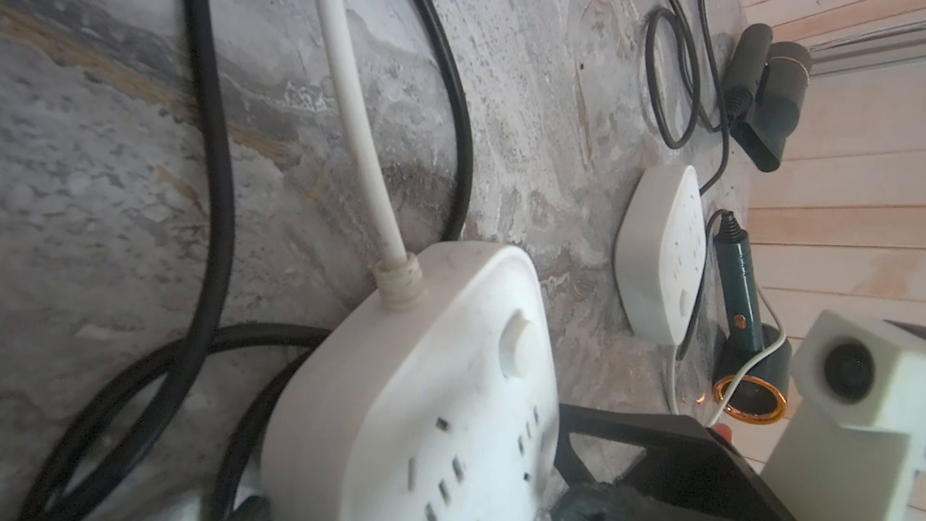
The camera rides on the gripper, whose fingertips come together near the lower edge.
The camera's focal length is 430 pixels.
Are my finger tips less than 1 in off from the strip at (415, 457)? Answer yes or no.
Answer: Yes
